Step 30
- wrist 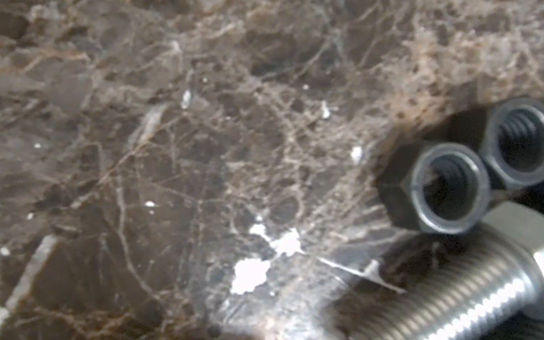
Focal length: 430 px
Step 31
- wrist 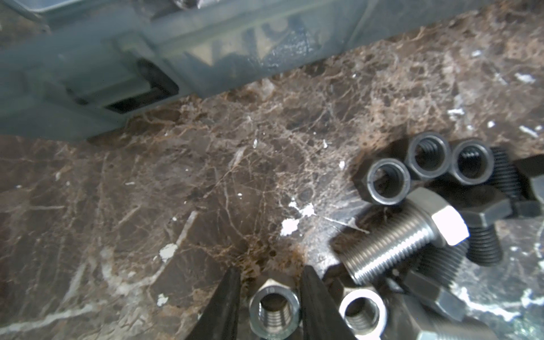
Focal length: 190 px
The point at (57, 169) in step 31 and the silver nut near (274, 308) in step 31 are 131 mm apart.
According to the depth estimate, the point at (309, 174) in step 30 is 116 mm from the camera.
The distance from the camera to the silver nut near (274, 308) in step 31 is 97 mm.
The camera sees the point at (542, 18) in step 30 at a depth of 143 mm.
